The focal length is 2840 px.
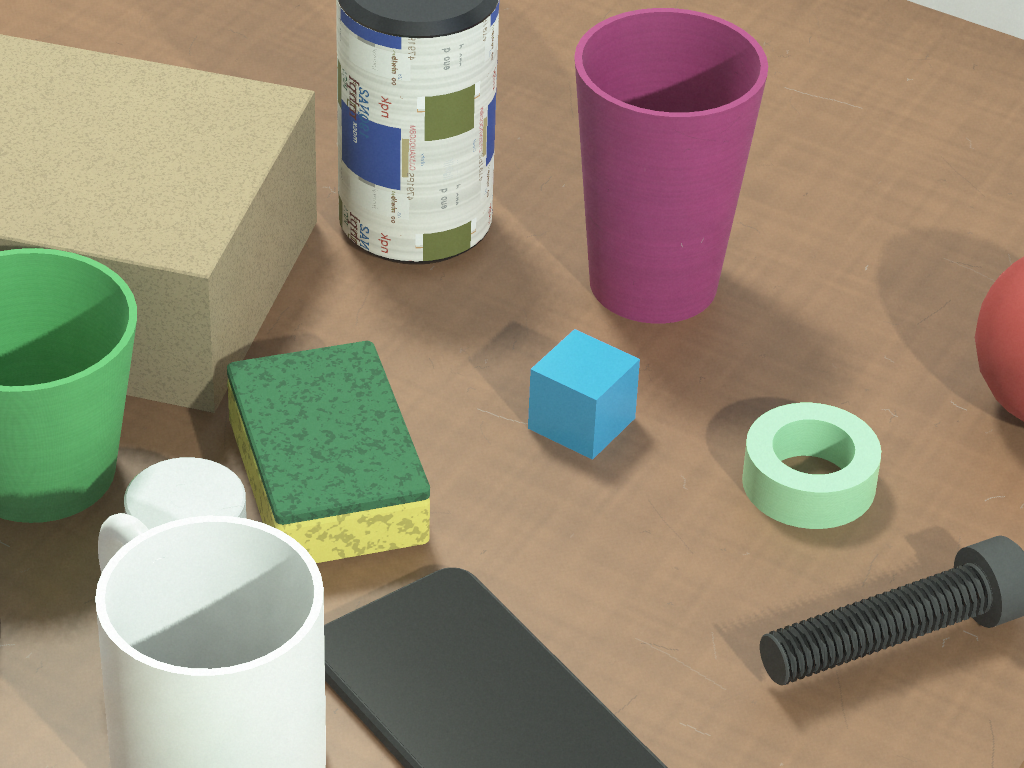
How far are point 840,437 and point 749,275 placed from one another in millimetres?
123

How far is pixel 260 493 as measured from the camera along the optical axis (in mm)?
1069

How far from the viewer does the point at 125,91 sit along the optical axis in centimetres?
117.2

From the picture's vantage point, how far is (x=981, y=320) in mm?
1117

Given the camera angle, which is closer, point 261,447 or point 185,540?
point 185,540

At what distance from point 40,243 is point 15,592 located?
0.457 ft

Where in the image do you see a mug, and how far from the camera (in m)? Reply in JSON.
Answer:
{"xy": [210, 622], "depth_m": 0.990}

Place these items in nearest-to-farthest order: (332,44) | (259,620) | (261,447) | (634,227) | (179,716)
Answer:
(179,716), (259,620), (261,447), (634,227), (332,44)

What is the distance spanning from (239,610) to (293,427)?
11.0cm

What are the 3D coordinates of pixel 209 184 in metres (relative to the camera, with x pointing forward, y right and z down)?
(1.125, -0.120, -0.079)

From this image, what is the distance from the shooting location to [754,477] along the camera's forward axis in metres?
1.09

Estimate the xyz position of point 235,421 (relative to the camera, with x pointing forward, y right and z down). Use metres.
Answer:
(1.104, -0.108, 0.015)

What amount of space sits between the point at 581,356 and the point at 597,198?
0.07 meters

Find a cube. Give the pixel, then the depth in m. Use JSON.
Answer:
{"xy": [583, 393], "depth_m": 1.095}

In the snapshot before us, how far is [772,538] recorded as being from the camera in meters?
1.08

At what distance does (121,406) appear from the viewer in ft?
3.49

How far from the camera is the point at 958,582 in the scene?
1.03 metres

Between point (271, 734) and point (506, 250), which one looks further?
point (506, 250)

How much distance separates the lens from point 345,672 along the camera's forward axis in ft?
3.31
